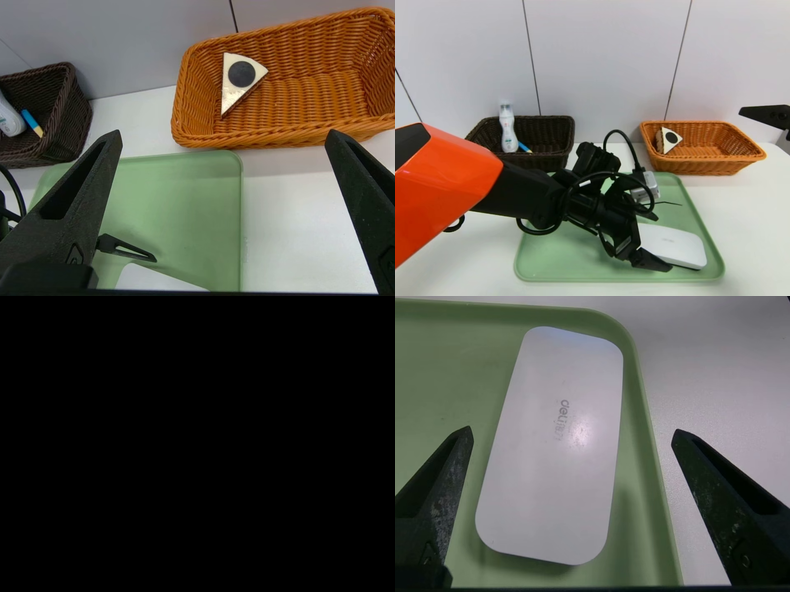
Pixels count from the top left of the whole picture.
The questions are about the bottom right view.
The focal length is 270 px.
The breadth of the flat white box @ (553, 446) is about 6.0 cm.
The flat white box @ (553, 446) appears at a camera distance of 12.9 cm.
